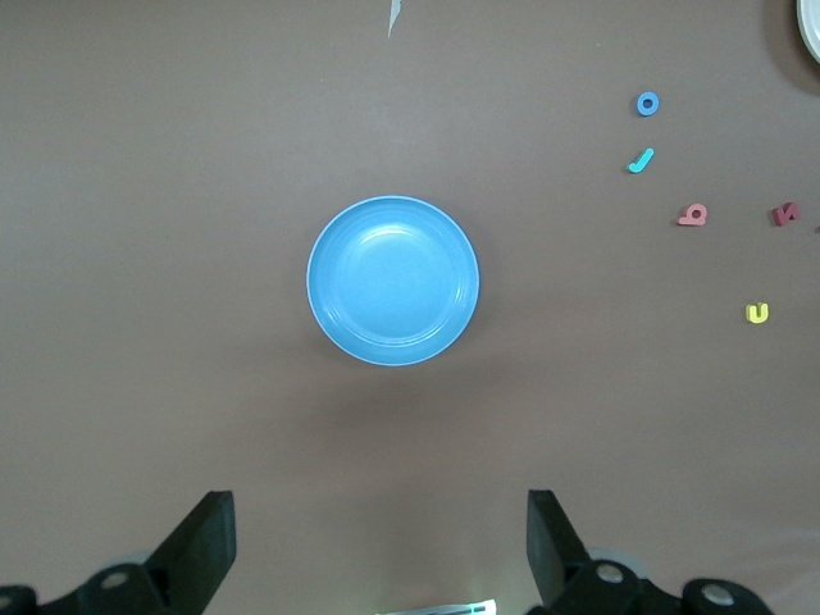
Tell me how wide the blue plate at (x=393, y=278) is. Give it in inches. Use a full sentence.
The real width of the blue plate at (x=393, y=278) is roughly 7.8in.
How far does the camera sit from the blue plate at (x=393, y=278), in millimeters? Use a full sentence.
In this image, the depth of the blue plate at (x=393, y=278) is roughly 587mm.
